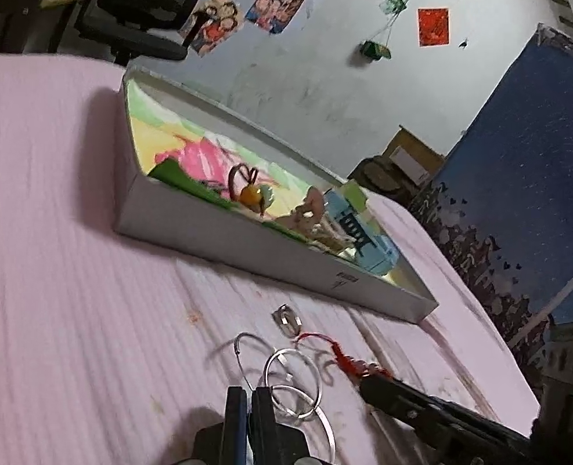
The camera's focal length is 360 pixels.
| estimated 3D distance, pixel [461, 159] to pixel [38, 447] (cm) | 161.2 |
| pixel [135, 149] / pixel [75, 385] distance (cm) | 12.0 |
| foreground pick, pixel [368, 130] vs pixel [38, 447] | pixel [38, 447] |
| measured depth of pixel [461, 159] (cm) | 139.5 |
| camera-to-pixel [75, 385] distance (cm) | 8.6 |
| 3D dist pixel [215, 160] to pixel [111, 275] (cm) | 21.0 |
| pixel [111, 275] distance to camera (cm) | 13.7 |
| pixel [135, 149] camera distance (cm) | 16.7 |
